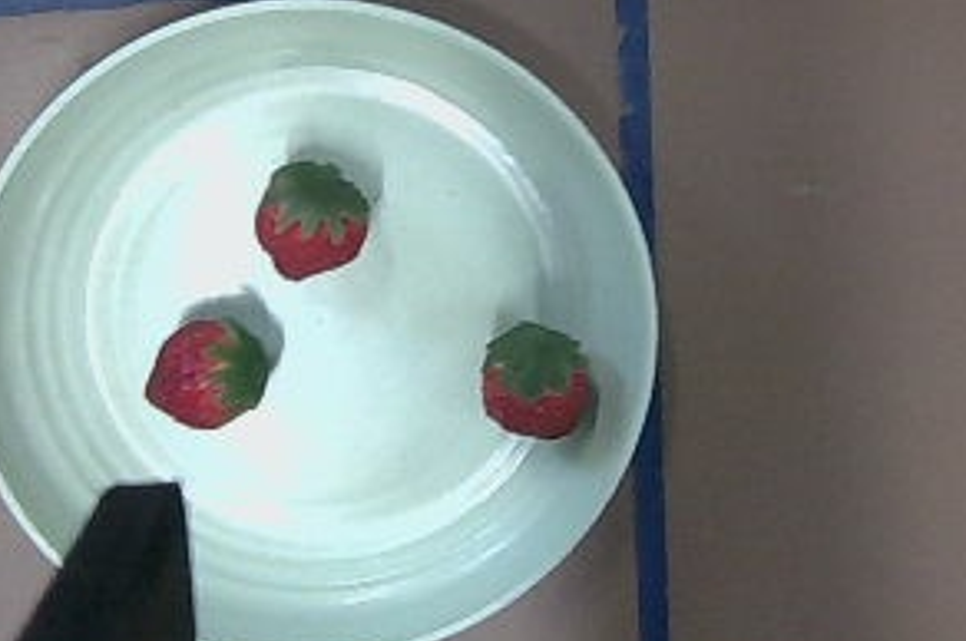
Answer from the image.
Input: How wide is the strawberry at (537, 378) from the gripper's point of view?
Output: around 3.3 cm
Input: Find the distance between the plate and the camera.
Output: around 47.3 cm
